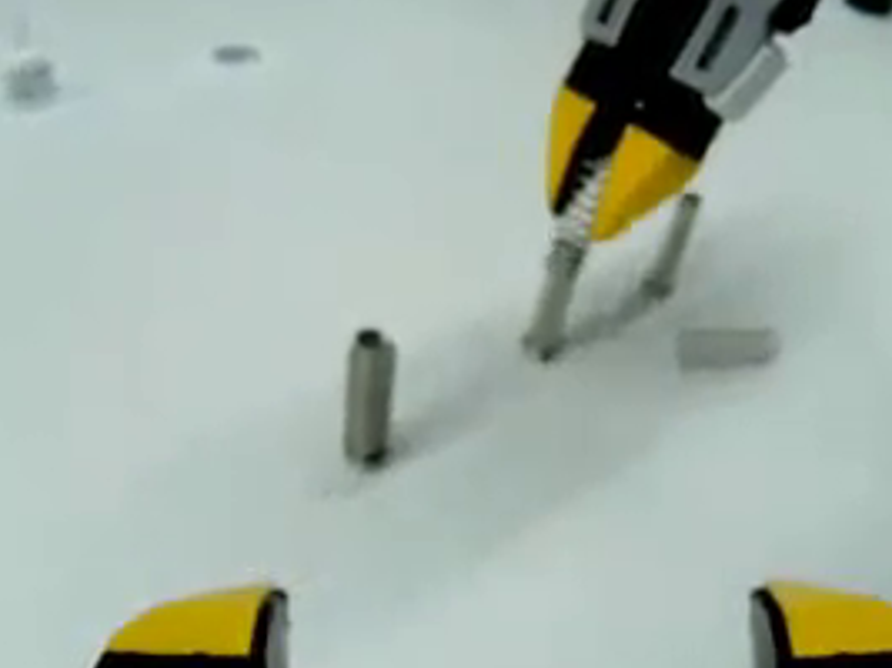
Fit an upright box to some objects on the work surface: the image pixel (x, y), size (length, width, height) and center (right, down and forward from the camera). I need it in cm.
1. gray metal cylinder: [372, 359]; [1.4, 1.3, 5.6]; [-2.6, 2.5, 24.0] cm

